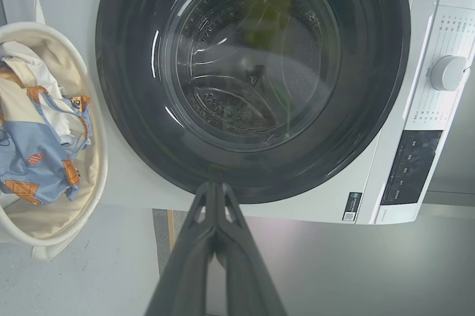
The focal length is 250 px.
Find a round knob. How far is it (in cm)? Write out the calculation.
Location: (447, 73)
Opposite edges: (446, 91), (449, 55)
Size in pixels = √((449 - 446)² + (91 - 55)²) = 36 px
Physical size ≈ 5.8 cm
Distance = focal length · physical size / size in pixels = 250 · 5.8 / 36 = 40.3 cm
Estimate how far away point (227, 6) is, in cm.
42.7
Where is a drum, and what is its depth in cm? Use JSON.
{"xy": [255, 90], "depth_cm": 47.6}
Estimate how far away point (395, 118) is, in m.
0.434
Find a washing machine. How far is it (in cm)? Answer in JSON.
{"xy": [450, 27], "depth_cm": 37.1}
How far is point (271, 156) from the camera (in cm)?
47.0
